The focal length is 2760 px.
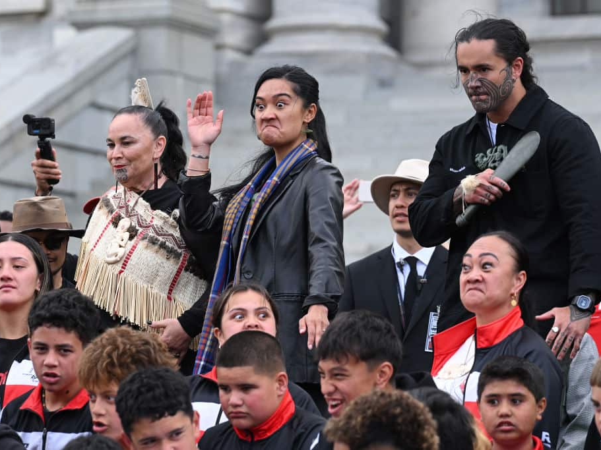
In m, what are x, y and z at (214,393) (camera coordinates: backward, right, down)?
(-11.58, -0.36, 0.71)

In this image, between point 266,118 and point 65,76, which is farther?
point 65,76

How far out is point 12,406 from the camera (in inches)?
462

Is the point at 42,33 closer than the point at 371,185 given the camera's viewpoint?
No

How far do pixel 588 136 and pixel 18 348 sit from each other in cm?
291

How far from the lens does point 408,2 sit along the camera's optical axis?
31091 mm

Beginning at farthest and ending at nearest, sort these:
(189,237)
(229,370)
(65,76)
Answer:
(65,76)
(189,237)
(229,370)

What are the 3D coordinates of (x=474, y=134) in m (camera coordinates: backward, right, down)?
(-11.85, 0.74, -0.39)

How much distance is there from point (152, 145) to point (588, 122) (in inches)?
417

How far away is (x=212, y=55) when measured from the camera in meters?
28.2

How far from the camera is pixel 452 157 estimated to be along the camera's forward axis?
1192 cm

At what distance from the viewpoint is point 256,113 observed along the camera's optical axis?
12469 millimetres

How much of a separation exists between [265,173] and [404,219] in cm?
203

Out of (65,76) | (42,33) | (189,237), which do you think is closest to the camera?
(189,237)

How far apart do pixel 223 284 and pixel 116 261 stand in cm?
67

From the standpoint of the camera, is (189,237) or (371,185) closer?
(189,237)

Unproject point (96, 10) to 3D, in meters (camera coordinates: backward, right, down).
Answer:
(-27.93, -2.06, -2.17)

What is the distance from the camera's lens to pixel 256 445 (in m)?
10.5

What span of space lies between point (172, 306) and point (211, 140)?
89 cm

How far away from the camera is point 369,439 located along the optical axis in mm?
8187

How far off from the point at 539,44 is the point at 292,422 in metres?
20.9

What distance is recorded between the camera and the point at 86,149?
26130 millimetres

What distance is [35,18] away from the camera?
31.6 metres
